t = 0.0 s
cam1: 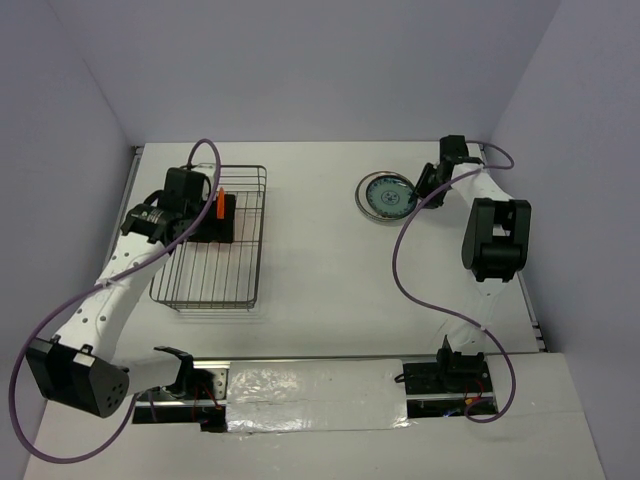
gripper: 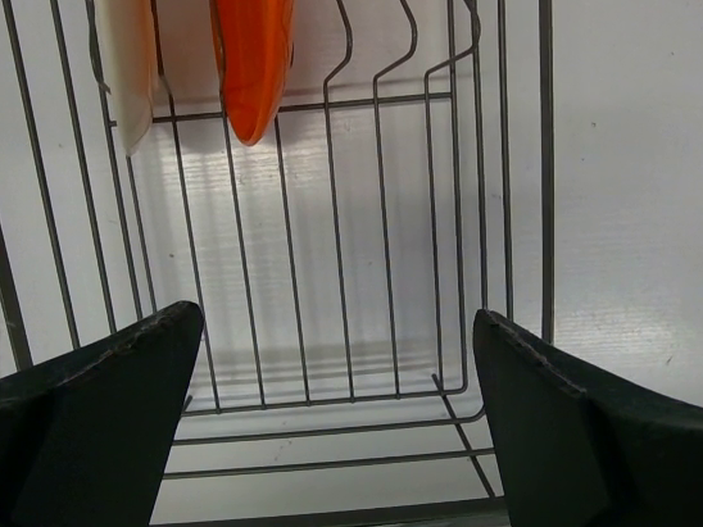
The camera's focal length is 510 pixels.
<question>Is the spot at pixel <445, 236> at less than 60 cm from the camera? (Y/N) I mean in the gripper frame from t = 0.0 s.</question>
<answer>Y</answer>
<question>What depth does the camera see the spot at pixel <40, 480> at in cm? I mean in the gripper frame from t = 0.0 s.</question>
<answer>7.7</answer>
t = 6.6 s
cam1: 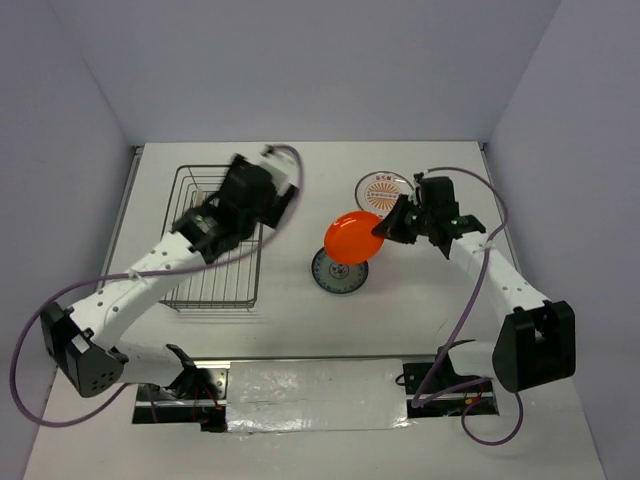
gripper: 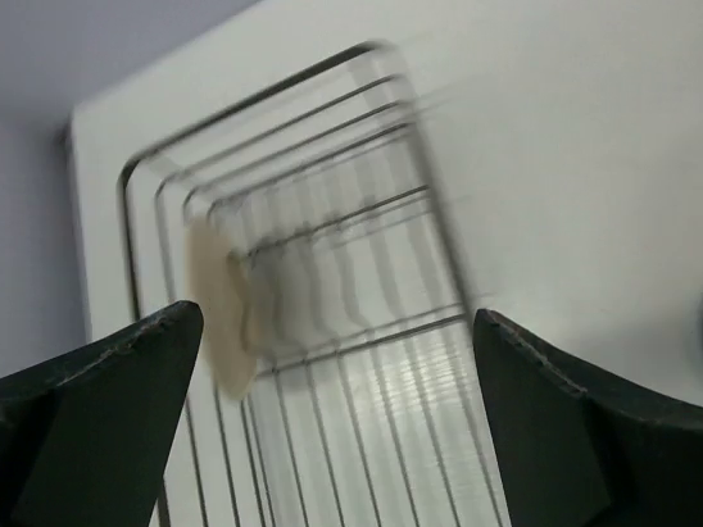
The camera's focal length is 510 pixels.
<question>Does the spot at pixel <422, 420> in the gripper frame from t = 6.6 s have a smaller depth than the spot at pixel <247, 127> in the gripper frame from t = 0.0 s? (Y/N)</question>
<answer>N</answer>
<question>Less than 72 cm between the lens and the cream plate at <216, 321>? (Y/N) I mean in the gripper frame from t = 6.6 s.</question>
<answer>Y</answer>
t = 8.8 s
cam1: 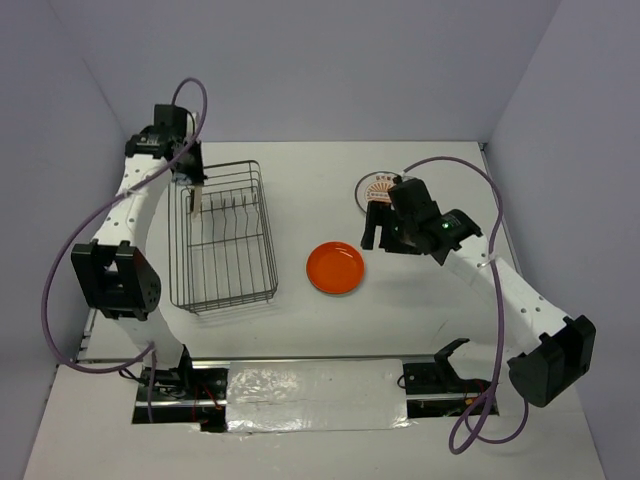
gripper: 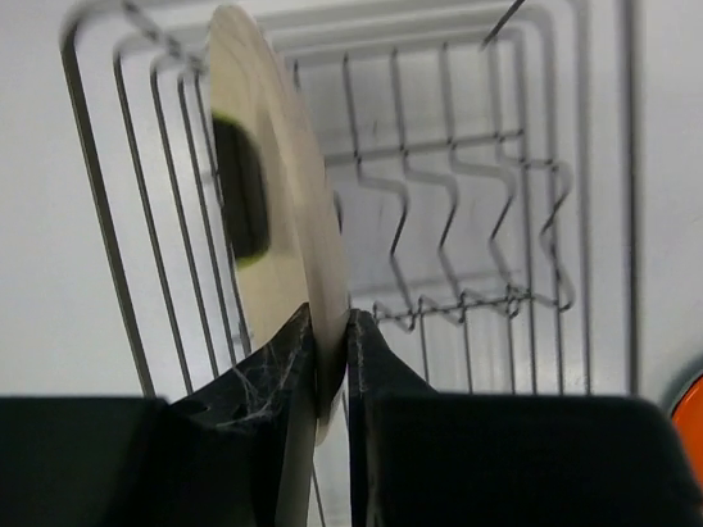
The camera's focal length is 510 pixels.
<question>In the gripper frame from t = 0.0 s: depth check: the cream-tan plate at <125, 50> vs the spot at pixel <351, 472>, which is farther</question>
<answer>spot at pixel <351, 472></answer>
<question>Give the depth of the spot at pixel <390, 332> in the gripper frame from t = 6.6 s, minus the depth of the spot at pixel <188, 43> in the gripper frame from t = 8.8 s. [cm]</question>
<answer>11.4</answer>
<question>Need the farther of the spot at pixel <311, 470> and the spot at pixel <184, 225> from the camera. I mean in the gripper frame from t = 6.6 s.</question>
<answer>spot at pixel <184, 225></answer>
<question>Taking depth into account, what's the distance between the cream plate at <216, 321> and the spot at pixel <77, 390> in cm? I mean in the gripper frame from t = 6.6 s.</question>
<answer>28.6</answer>
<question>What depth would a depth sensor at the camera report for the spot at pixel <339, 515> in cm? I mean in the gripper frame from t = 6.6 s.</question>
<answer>41.4</answer>
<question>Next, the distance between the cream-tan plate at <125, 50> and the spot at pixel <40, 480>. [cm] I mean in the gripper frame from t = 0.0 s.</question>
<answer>18.7</answer>
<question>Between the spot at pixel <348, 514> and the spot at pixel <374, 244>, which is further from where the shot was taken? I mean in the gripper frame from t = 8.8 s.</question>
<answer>spot at pixel <374, 244></answer>
